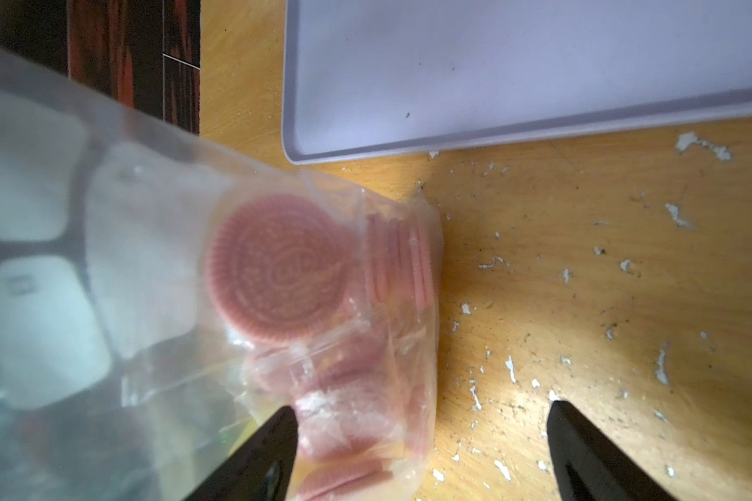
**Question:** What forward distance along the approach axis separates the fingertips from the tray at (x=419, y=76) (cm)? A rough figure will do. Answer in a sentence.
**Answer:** Looking down the gripper's axis, the fingertips are behind the tray at (x=419, y=76) by 15 cm.

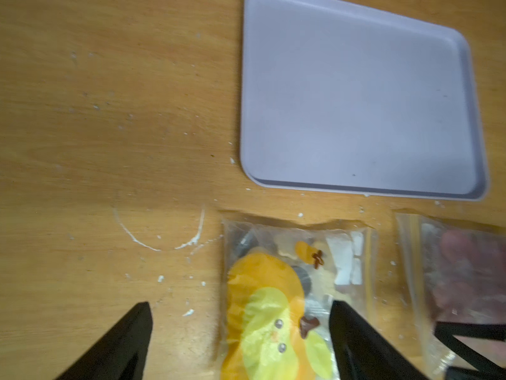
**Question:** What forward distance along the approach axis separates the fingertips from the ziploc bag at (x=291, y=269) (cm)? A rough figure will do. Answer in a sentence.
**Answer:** Looking down the gripper's axis, the fingertips are behind the ziploc bag at (x=291, y=269) by 10 cm.

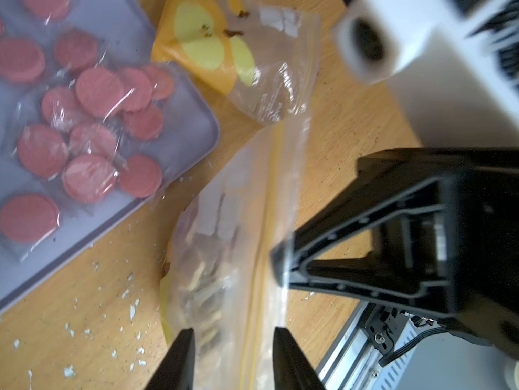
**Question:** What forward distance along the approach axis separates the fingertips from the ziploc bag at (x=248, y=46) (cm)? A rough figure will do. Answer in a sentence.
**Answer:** Looking down the gripper's axis, the fingertips are behind the ziploc bag at (x=248, y=46) by 25 cm.

